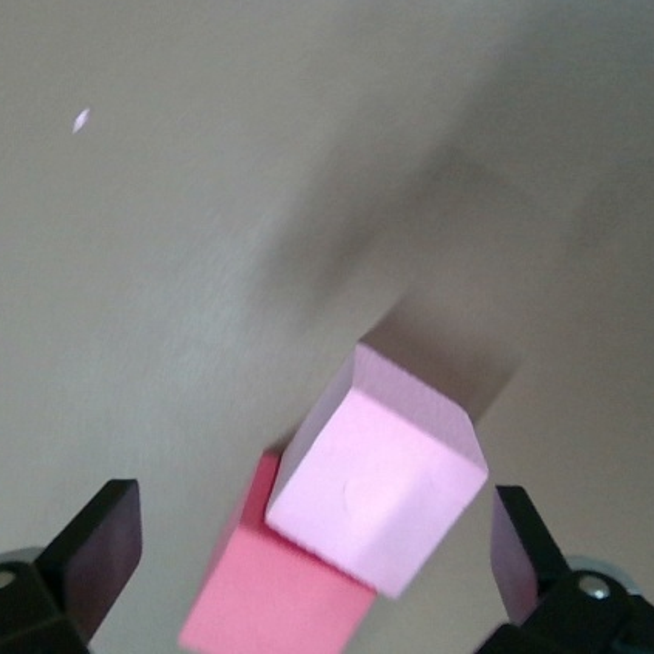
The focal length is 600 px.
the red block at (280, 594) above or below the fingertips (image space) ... Below.
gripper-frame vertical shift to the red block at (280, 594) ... 6.1 centimeters down.
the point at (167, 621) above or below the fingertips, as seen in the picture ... Below.
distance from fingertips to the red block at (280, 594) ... 8.7 centimeters.
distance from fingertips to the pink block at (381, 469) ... 5.7 centimeters.
